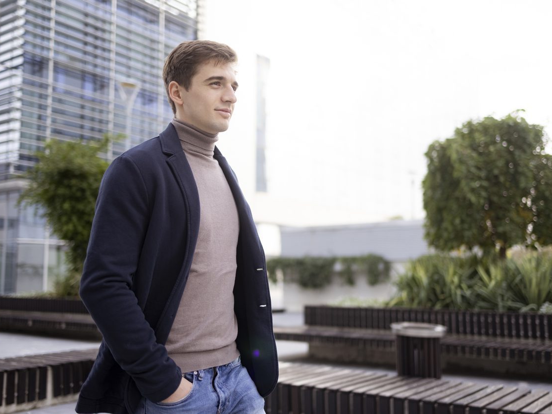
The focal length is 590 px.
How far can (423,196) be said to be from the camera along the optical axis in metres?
10.6

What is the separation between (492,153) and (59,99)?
14.7 meters

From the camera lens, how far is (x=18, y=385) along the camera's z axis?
206 inches

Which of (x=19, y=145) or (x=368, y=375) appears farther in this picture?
(x=19, y=145)

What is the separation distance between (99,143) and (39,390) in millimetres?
10601

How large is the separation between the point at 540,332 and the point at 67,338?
901cm

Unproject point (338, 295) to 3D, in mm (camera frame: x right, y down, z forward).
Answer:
(2353, 3306, 21941)

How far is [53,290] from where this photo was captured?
14.6 m

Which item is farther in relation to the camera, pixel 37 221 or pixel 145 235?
pixel 37 221

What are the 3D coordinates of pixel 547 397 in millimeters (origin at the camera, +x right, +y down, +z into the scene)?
(1877, 1315, 4021)

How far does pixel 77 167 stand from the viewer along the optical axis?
1385 centimetres

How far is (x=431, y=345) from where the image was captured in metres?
5.34

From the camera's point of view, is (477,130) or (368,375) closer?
(368,375)

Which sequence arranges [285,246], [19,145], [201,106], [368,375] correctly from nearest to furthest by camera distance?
[201,106] < [368,375] < [19,145] < [285,246]

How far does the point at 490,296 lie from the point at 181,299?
317 inches

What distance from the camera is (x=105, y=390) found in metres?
1.62

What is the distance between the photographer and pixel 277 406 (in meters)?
4.70

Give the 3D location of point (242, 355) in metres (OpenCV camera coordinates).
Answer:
(-0.10, 0.46, 1.82)

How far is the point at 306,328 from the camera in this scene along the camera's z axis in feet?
32.0

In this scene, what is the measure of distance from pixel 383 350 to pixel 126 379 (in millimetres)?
7666

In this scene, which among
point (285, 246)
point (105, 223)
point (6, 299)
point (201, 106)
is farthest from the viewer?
point (285, 246)

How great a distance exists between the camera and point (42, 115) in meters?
19.1

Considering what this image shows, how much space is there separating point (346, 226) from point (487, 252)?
41.2ft
